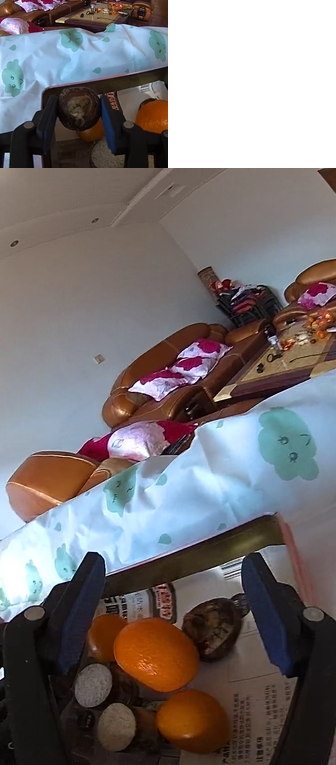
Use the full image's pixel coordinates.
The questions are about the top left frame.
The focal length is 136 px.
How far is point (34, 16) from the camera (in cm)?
184.3
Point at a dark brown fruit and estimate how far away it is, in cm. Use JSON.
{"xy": [79, 108], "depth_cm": 10.0}
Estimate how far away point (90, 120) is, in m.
0.10
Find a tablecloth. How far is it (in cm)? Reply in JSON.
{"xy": [38, 69], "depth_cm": 22.3}
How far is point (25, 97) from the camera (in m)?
0.20
